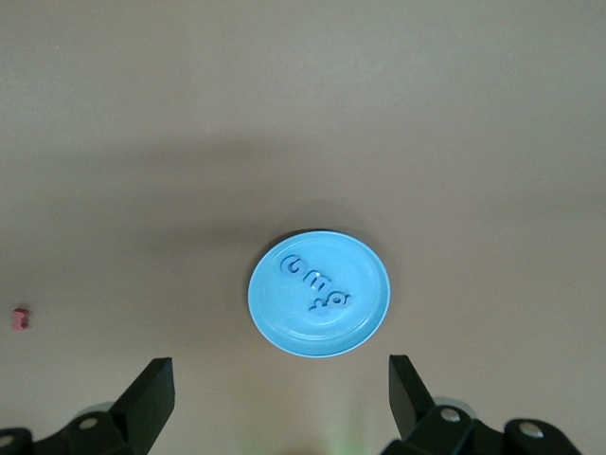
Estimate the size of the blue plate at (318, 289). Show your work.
Physical size ≈ 19.6 cm
Opposite edges: (248, 293), (389, 293)
Size in the image = 389 - 248 = 141 px
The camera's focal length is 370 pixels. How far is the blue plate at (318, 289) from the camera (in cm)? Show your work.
Depth = focal length * physical size / size in the image = 370 * 19.6 / 141 = 51.4 cm
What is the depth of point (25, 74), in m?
0.429
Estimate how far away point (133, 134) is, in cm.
45.5
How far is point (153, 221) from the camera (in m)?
0.491
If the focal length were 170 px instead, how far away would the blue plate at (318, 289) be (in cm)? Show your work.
Depth = focal length * physical size / size in the image = 170 * 19.6 / 141 = 23.6 cm
